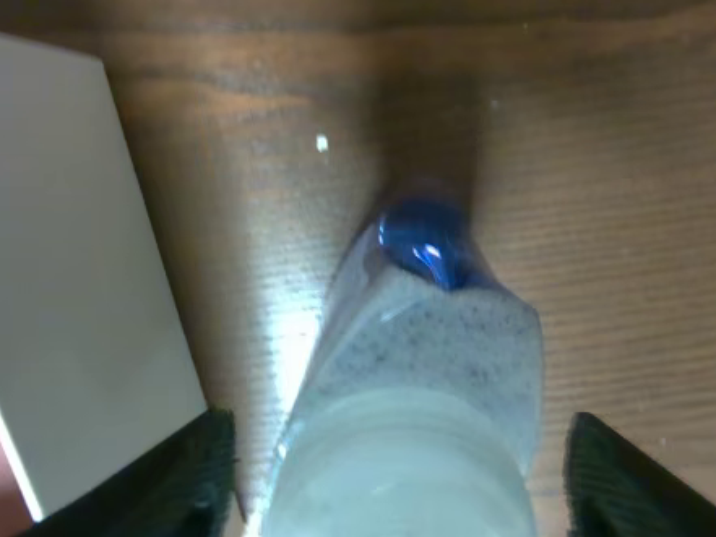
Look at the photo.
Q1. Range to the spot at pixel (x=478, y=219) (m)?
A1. The camera is 0.189 m from the spot at pixel (x=478, y=219).

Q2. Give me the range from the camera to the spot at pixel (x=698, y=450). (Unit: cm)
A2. Approximately 20.8 cm.

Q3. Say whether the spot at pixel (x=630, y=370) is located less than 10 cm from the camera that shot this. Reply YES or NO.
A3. NO

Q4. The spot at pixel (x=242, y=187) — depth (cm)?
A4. Estimated at 19.0 cm.

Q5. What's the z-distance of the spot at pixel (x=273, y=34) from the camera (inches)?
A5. About 7.0 in.

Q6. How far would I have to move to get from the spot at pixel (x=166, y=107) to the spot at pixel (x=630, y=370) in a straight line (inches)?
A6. Approximately 7.8 in.

